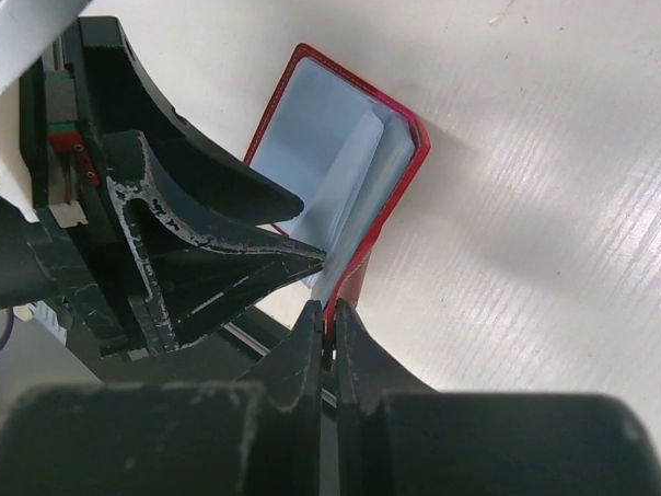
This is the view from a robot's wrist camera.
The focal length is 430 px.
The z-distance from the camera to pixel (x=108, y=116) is 155 millimeters.
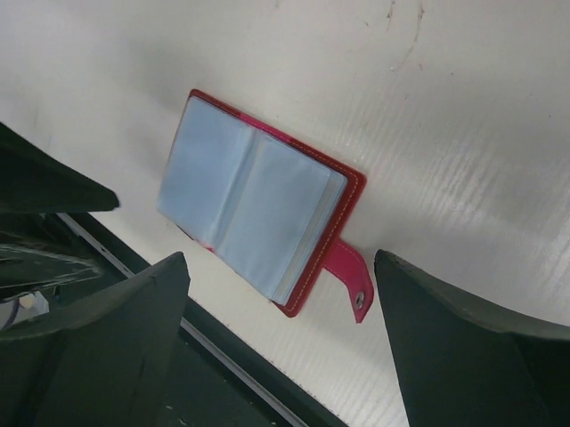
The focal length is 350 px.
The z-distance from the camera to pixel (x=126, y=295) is 94 millimeters.
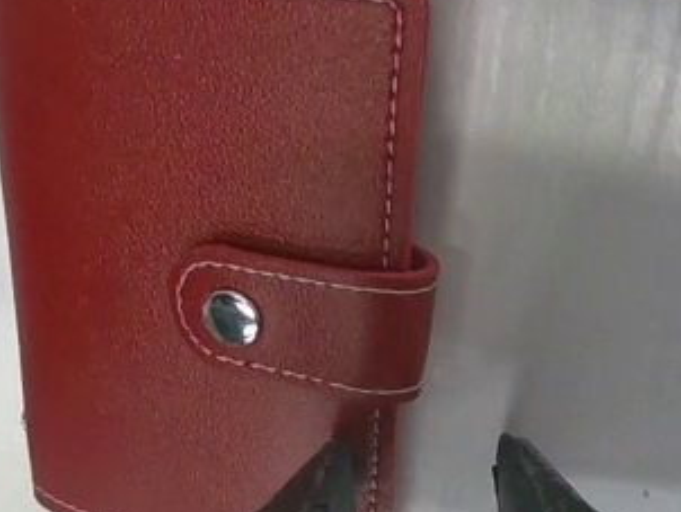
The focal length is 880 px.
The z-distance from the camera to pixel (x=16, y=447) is 210 millimeters.
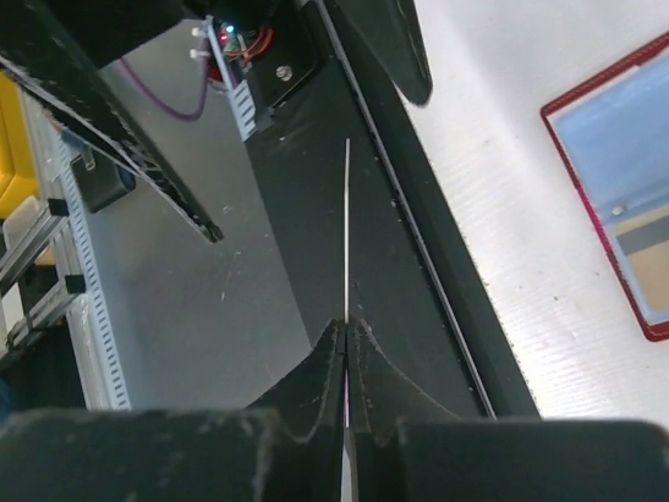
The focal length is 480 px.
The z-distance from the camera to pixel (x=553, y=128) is 296 millimeters.
